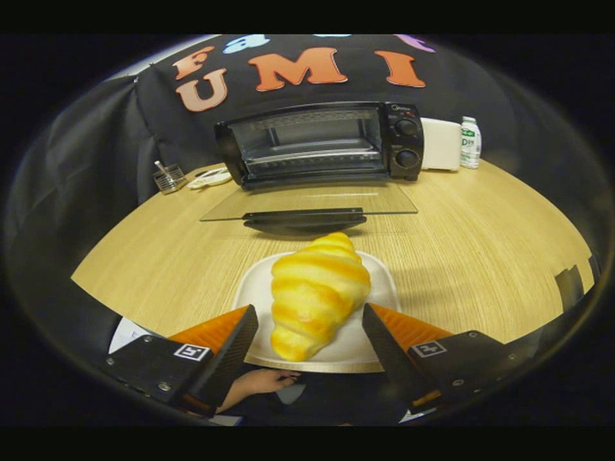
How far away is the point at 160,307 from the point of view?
0.221m

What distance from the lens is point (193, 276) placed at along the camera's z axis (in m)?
0.263

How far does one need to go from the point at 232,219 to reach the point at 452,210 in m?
0.379

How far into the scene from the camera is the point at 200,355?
66 millimetres

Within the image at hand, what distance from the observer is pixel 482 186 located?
1.091 ft

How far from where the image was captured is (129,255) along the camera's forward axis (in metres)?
0.344

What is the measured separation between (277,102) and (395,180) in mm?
670

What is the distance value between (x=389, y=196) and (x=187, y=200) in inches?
19.25

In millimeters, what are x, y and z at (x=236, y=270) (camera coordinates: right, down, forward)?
(-95, 60, 262)

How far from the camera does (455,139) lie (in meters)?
0.331

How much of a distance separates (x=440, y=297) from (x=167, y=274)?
37.6 centimetres

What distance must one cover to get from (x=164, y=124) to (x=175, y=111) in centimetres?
11.8

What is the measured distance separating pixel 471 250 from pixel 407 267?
0.105 m

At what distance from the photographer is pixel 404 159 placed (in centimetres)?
31.8

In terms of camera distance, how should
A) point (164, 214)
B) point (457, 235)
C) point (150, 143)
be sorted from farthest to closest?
point (150, 143), point (164, 214), point (457, 235)

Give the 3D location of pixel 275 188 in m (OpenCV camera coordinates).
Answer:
(-0.065, -0.100, 0.422)

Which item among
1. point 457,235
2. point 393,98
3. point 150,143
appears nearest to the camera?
point 457,235

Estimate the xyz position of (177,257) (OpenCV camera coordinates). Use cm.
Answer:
(-22.3, 5.0, 30.7)

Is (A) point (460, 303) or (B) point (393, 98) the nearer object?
(A) point (460, 303)

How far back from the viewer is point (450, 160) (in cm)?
36.9

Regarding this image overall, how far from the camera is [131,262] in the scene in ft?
1.053

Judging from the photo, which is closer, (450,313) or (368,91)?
(450,313)

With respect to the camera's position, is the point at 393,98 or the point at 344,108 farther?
the point at 393,98
